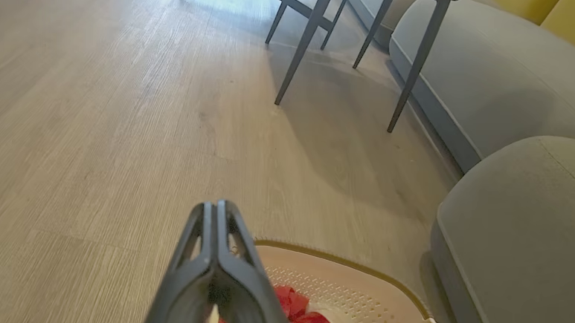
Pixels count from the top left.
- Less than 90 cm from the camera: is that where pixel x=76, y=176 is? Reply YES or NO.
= YES.
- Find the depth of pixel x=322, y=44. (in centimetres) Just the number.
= 169.5
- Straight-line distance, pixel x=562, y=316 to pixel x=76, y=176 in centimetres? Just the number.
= 81.0
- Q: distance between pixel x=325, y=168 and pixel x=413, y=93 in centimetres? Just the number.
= 69.8
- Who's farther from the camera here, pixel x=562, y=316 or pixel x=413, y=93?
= pixel x=413, y=93
